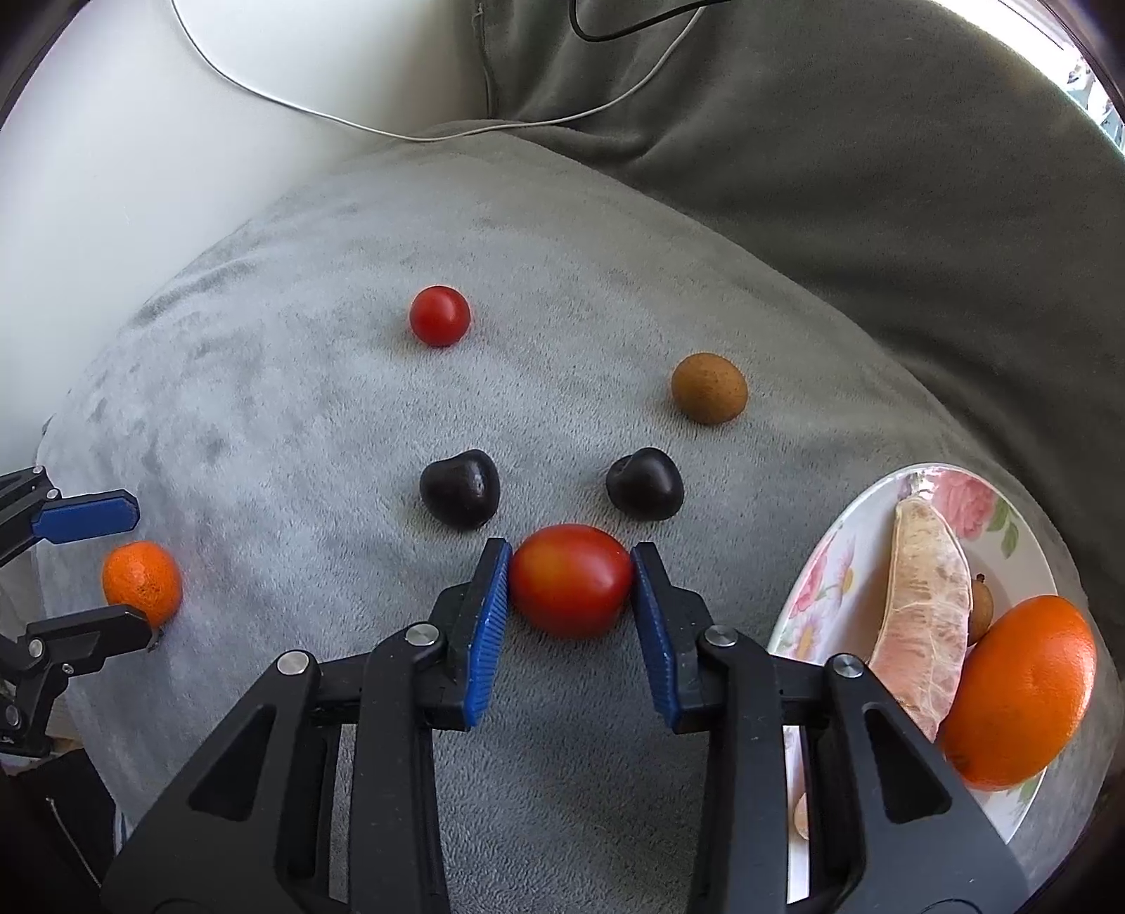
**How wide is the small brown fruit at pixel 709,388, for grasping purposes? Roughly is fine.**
27 millimeters

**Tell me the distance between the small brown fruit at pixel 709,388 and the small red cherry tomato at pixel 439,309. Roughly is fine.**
106 millimeters

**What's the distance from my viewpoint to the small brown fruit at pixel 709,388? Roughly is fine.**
141 millimeters

